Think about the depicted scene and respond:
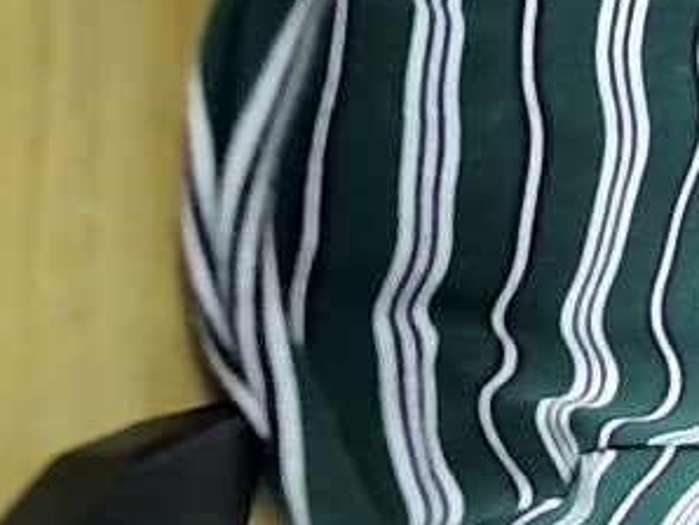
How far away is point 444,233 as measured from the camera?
0.408 feet

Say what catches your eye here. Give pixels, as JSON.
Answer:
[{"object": "T-shirt", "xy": [594, 186]}]

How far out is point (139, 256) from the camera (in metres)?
0.10

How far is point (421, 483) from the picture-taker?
11.8cm

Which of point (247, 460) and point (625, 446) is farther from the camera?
point (625, 446)

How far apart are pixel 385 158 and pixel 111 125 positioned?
4.1 centimetres

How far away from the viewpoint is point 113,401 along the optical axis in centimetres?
9.8

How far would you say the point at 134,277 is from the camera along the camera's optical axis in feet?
0.33

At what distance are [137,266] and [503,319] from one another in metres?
0.06

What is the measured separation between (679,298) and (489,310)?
5.8 cm

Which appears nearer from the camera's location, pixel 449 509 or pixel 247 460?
pixel 247 460

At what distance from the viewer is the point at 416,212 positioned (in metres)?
0.12

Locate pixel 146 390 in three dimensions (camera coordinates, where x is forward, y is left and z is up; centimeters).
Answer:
(10.0, 2.8, -1.8)

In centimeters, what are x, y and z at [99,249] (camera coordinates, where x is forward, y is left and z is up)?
(10.1, 3.3, 0.1)

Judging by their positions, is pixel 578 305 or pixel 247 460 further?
pixel 578 305

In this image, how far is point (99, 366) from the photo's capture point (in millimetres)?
98

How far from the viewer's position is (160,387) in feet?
0.33

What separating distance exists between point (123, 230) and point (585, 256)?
0.09 metres
